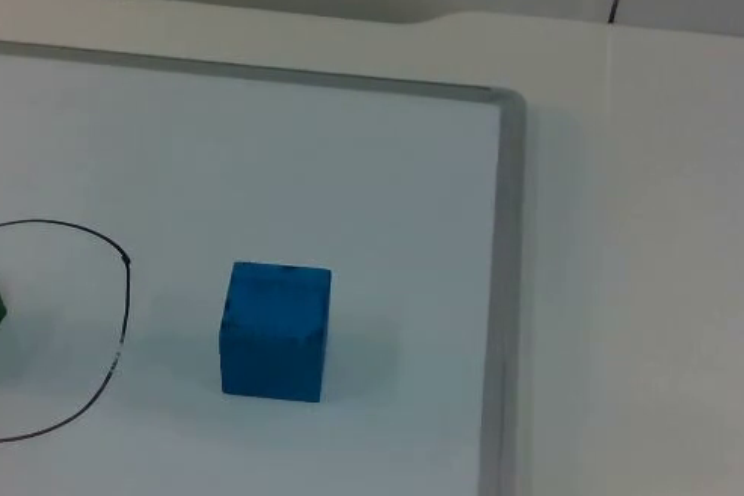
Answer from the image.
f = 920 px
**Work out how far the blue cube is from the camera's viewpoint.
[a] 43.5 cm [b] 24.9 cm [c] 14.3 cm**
[a]

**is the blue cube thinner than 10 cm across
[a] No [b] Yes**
[b]

